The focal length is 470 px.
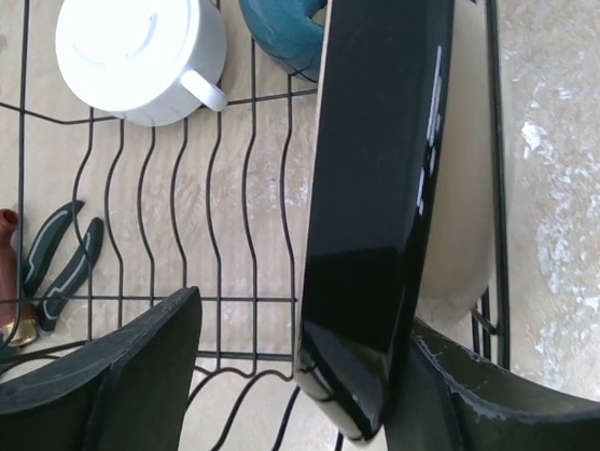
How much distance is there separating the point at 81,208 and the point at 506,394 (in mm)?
373

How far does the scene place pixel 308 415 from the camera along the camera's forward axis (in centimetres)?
30.8

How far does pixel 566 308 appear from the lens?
0.863 ft

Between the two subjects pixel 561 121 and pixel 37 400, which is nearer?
pixel 37 400

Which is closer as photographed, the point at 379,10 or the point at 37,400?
the point at 37,400

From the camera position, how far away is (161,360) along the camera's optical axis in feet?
0.350

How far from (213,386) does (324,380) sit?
246mm

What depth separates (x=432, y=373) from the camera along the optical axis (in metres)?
0.081

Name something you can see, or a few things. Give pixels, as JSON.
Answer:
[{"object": "cream plate", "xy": [464, 176]}]

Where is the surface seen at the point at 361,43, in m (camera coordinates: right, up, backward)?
(0.013, 0.039, -0.100)

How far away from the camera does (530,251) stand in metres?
0.271

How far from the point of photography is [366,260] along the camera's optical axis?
100 mm

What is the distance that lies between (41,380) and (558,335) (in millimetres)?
269

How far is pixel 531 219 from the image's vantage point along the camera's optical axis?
0.272m

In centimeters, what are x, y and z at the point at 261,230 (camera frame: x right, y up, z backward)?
(-2.7, -0.3, -32.3)

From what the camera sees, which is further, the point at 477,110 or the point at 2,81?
the point at 2,81

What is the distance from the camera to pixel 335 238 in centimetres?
10.4

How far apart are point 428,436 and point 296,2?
0.764ft
